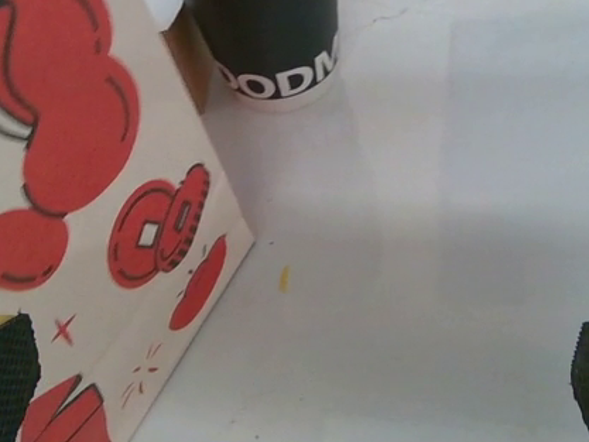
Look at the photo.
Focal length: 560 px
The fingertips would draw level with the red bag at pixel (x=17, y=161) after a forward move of 4.6 cm.
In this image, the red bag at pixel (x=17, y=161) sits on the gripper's left.
